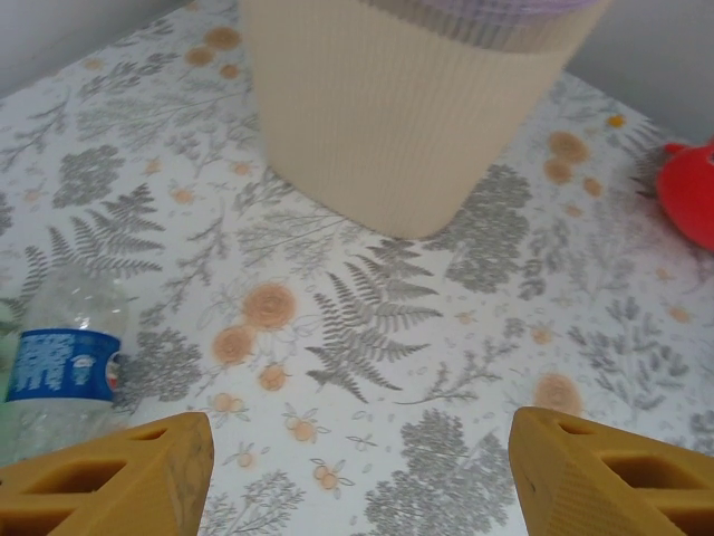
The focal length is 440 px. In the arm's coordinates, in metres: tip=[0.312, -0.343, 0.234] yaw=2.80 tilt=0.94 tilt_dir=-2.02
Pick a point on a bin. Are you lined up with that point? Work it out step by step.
Bin: at (413, 112)
Spot straight below the gripper: (318, 480)
Error right in the image ≈ 0.046 m
Error up in the image ≈ 0.190 m
Image right, in the arm's axes = (cos(yaw), sin(yaw)) = (cos(2.80), sin(2.80)) = (-0.942, 0.335)
Image up, in the arm's axes = (-sin(yaw), cos(yaw)) = (-0.335, -0.942)
Move = error right × image right + error up × image up = 0.046 × (-0.942, 0.335) + 0.190 × (-0.335, -0.942) = (-0.107, -0.164) m
Target = tip + move = (0.312, -0.343) + (-0.107, -0.164) = (0.205, -0.507) m
Distance to move = √((-0.107)² + (-0.164)²) = 0.196 m
Lined up (within 0.02 m)? 0.196 ≥ 0.02, so no
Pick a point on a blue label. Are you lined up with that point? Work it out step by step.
Blue label: at (56, 370)
Spot straight below the gripper: (318, 480)
Error right in the image ≈ -0.156 m
Error up in the image ≈ 0.056 m
Image right, in the arm's axes = (cos(yaw), sin(yaw)) = (cos(2.80), sin(2.80)) = (-0.942, 0.335)
Image up, in the arm's axes = (-sin(yaw), cos(yaw)) = (-0.335, -0.942)
Move = error right × image right + error up × image up = -0.156 × (-0.942, 0.335) + 0.056 × (-0.335, -0.942) = (0.128, -0.105) m
Target = tip + move = (0.312, -0.343) + (0.128, -0.105) = (0.440, -0.448) m
Distance to move = √(0.128² + (-0.105)²) = 0.166 m
Lined up (within 0.02 m)? 0.166 ≥ 0.02, so no
